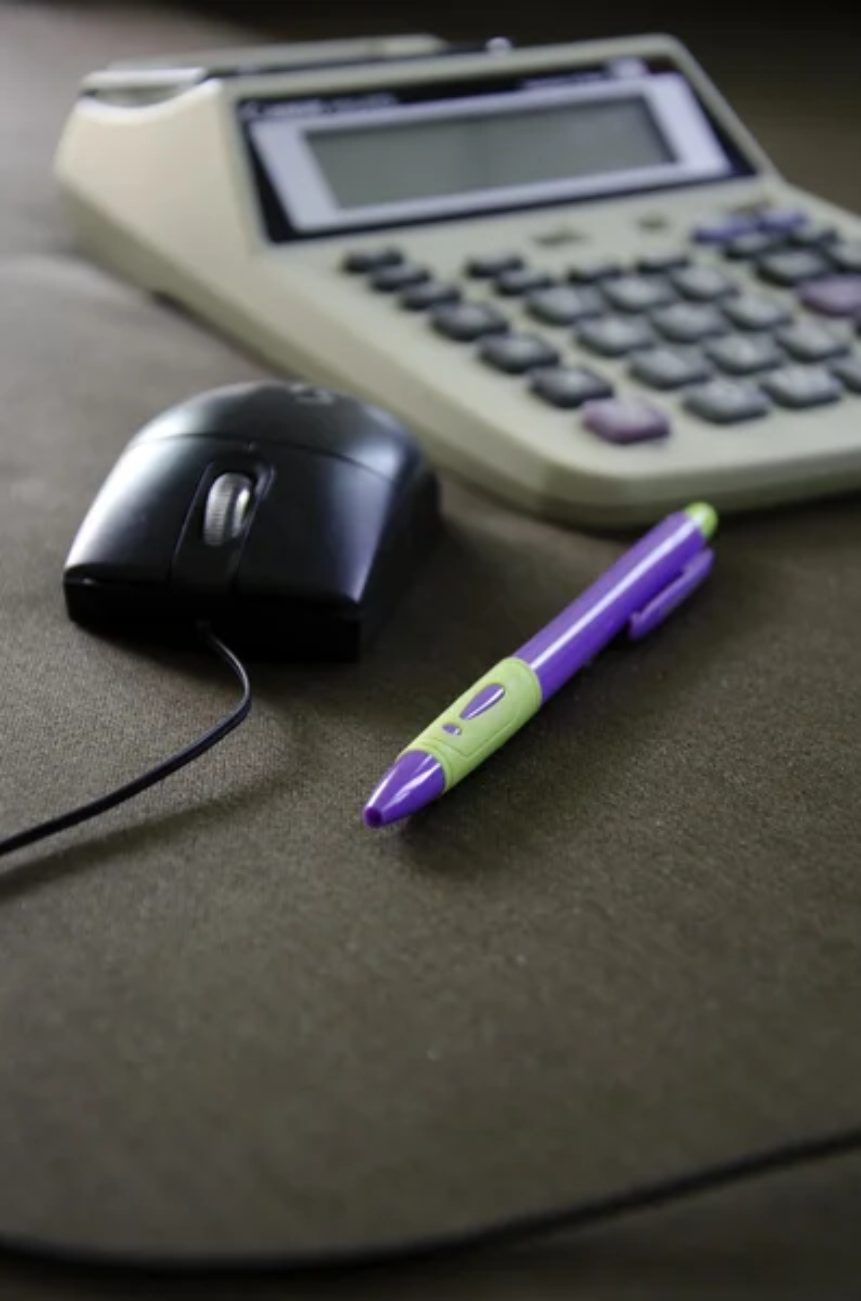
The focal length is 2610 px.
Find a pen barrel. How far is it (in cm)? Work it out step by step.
Position in the image: (610, 601)
Edges: (536, 675), (695, 521)
Size in pixels = sqrt((695 - 536)**2 + (675 - 521)**2) = 221 px
Real size ~ 4.4 cm
Depth = focal length * real size / size in pixels = 2610 * 4.4 / 221 = 52.0 cm
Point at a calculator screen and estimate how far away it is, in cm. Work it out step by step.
Position in the image: (478, 146)
Edges: (256, 168), (716, 124)
Size in pixels = sqrt((716 - 256)**2 + (168 - 124)**2) = 462 px
Real size ~ 12.5 cm
Depth = focal length * real size / size in pixels = 2610 * 12.5 / 462 = 70.6 cm
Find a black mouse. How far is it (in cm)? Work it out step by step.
Position in the image: (259, 523)
Edges: (68, 558), (437, 488)
Size in pixels = sqrt((437 - 68)**2 + (558 - 488)**2) = 376 px
Real size ~ 7.4 cm
Depth = focal length * real size / size in pixels = 2610 * 7.4 / 376 = 51.4 cm
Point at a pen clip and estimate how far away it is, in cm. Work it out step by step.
Position in the image: (671, 597)
Edges: (630, 636), (712, 554)
Size in pixels = sqrt((712 - 630)**2 + (636 - 554)**2) = 116 px
Real size ~ 2.4 cm
Depth = focal length * real size / size in pixels = 2610 * 2.4 / 116 = 54.0 cm
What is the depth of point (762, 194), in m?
0.73
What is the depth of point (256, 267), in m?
0.65
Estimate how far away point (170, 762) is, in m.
0.47
